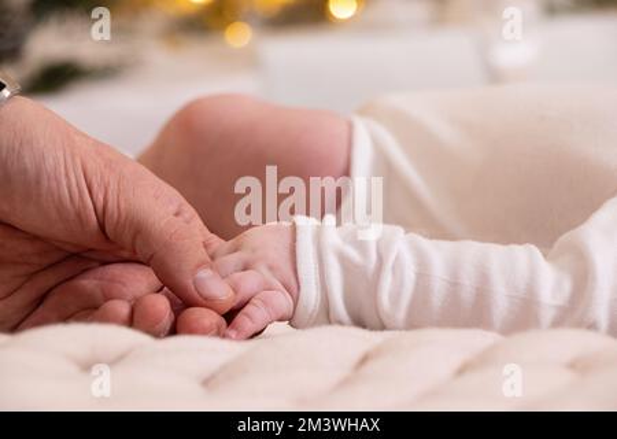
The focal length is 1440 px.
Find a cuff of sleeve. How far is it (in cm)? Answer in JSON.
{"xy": [309, 276], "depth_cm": 66.5}
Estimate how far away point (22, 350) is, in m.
0.53
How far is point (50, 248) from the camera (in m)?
0.69
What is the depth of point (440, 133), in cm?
81.1
